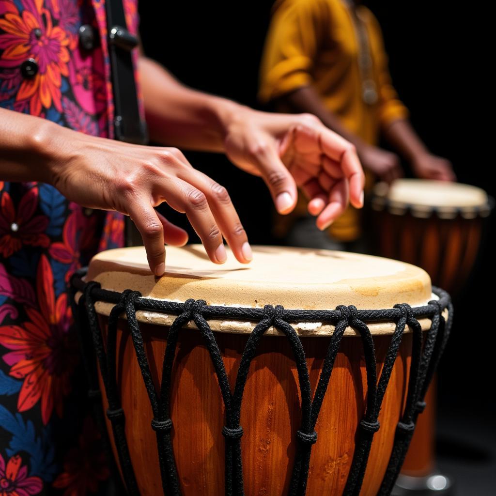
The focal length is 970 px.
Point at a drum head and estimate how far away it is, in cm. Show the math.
Position in the image: (266, 279)
Edge pixels: (89, 271), (429, 284)
Span in pixels = √((429 − 89)² + (284 − 271)²) = 340 px
Physical span ≈ 31.7 cm
Distance = focal length × physical span / span in pixels = 970 × 31.7 / 340 = 90.4 cm
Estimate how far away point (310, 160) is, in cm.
113.6
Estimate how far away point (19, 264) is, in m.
0.967
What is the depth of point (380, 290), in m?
0.887
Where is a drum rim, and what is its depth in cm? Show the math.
Position in the image: (255, 315)
Edge pixels: (74, 297), (446, 315)
Span in pixels = √((446 − 74)² + (315 − 297)²) = 372 px
Physical span ≈ 33.3 cm
Distance = focal length × physical span / span in pixels = 970 × 33.3 / 372 = 86.8 cm
